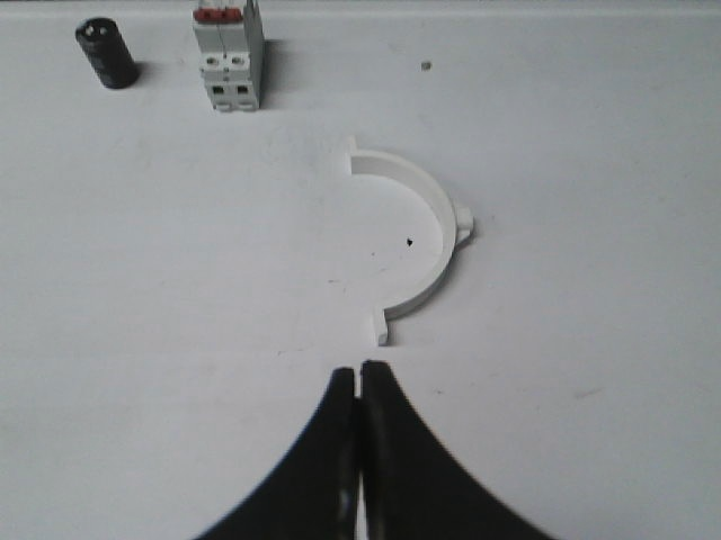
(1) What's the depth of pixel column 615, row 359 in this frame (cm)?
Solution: Looks like 32.8 centimetres.
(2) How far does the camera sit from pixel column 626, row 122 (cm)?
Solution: About 41.6 centimetres from the camera.
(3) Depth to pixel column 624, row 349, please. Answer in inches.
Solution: That's 13.0 inches.
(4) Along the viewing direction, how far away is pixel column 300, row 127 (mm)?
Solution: Somewhere near 415 millimetres.
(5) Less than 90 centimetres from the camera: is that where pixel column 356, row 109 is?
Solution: yep
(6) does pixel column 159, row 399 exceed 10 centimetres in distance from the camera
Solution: yep
